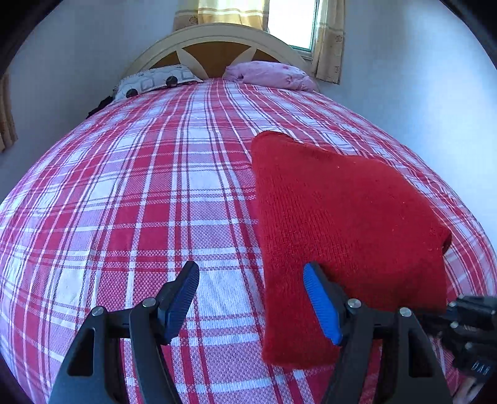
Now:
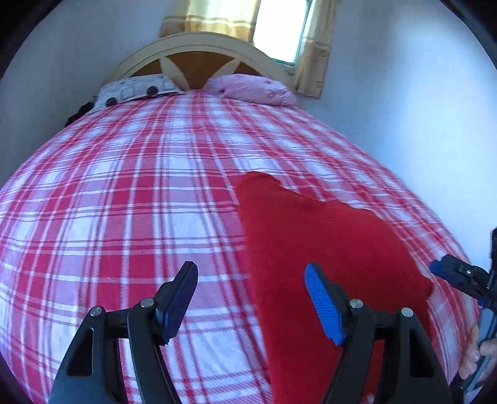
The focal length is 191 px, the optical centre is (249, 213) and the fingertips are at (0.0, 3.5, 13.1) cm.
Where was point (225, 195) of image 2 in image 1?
[242, 156]
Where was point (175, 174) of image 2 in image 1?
[194, 142]
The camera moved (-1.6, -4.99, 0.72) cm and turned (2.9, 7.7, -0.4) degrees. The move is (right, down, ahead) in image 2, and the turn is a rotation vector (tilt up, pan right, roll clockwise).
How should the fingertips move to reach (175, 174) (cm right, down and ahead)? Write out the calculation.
Match in image 1: (194, 142)
Lens distortion: too large to triangulate
Estimated depth: about 31.7 cm
Right of the camera: about -13.2 cm
Down from the camera: about -6.9 cm
From the fingertips = (right, down, depth) - fingertips = (-13.2, -6.9, 31.7) - (0.0, 3.5, 13.1) = (-13.2, -10.4, 18.6) cm
Would the fingertips close on that exact spot? no
